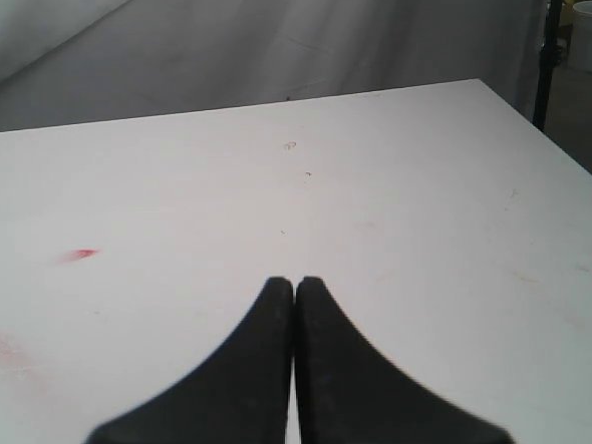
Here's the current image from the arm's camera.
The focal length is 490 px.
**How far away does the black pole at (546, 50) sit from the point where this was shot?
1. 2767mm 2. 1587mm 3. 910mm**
3

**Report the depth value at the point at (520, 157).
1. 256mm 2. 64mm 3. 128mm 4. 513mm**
4

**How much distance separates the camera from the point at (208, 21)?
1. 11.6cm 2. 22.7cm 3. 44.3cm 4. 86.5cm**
4

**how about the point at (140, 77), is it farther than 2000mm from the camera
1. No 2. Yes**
1

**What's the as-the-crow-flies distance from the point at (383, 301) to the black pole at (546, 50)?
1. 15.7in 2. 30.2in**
2

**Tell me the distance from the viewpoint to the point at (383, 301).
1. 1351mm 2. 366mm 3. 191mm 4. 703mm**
2

